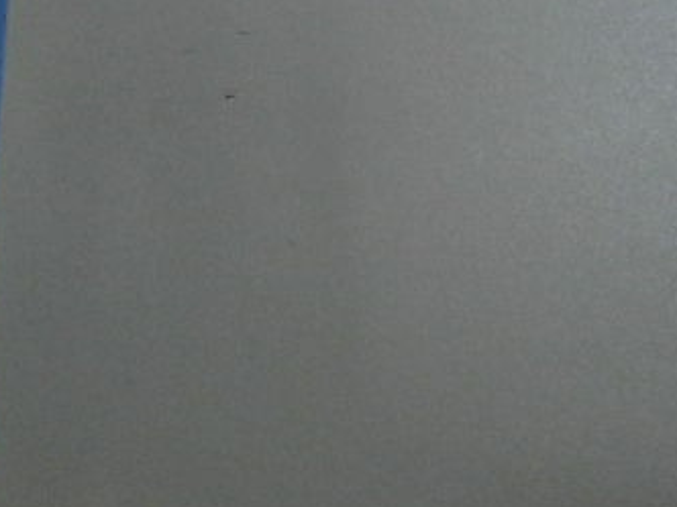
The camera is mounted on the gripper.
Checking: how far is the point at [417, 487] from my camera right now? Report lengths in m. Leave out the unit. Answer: 0.235
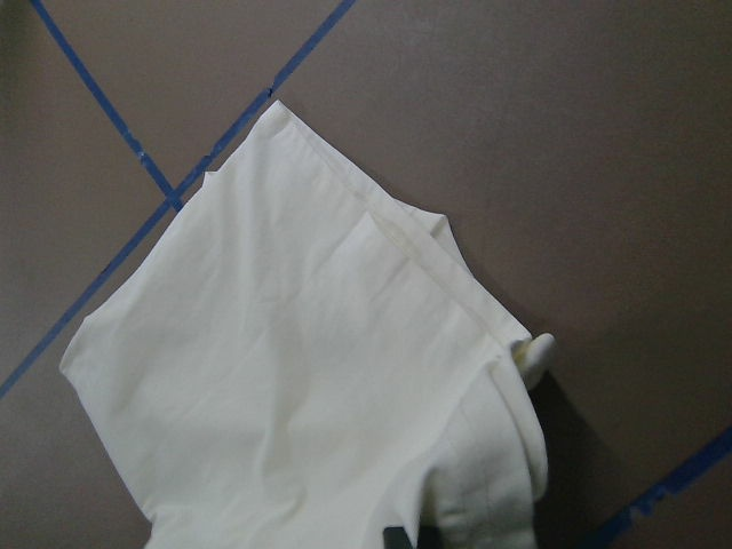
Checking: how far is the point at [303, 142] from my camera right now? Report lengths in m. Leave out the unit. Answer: 0.420
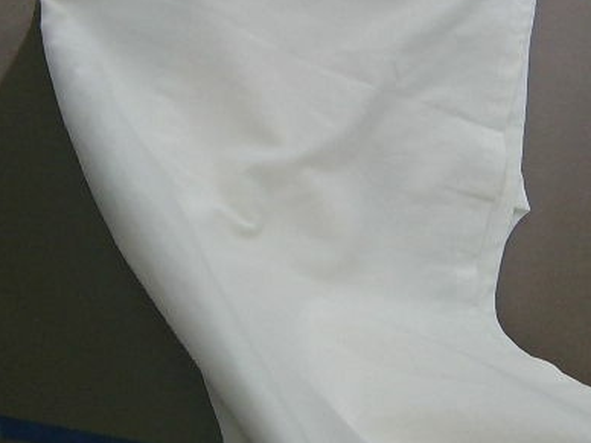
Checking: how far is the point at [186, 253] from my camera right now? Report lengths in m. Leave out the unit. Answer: 0.324
